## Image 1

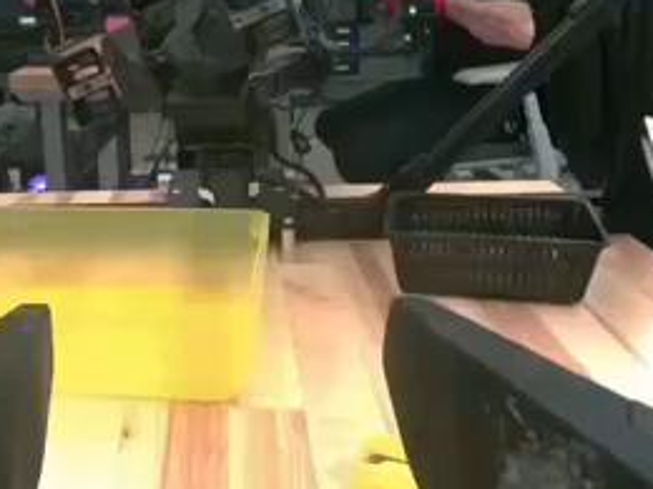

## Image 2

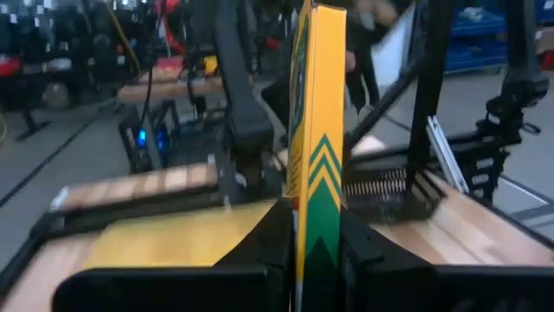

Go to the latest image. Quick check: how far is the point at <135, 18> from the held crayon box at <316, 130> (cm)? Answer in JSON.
{"answer_cm": 406.6}
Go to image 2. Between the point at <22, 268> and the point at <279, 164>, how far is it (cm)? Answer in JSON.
{"answer_cm": 43.9}
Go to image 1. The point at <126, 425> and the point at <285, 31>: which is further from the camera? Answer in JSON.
{"answer": "point at <285, 31>"}
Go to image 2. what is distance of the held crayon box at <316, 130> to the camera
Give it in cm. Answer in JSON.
{"answer_cm": 7.4}
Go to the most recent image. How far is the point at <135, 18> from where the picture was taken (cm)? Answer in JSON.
{"answer_cm": 334.6}
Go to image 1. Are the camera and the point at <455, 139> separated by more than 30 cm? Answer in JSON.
{"answer": true}
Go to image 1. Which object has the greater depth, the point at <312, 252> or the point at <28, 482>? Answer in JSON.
{"answer": "point at <312, 252>"}
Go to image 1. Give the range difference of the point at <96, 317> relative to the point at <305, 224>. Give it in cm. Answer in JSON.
{"answer_cm": -30.5}
